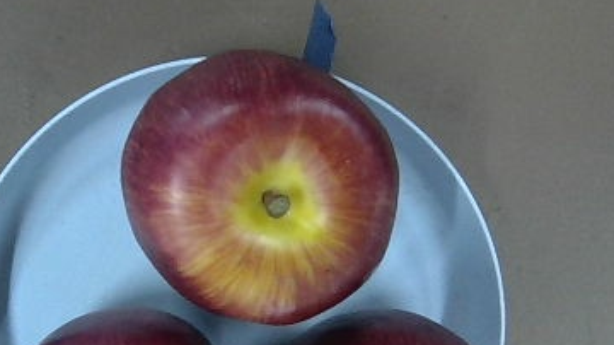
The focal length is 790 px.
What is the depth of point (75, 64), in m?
0.266
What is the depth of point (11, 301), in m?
0.274
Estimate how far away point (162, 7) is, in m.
0.263
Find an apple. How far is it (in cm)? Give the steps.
Pixel: (260, 169)
Opposite edges: (161, 87), (359, 285)
Apparent size = √((359 - 161)² + (285 - 87)²) = 280 px
True size ≈ 7.6 cm
Depth = focal length · true size / apparent size = 790 · 7.6 / 280 = 21.4 cm
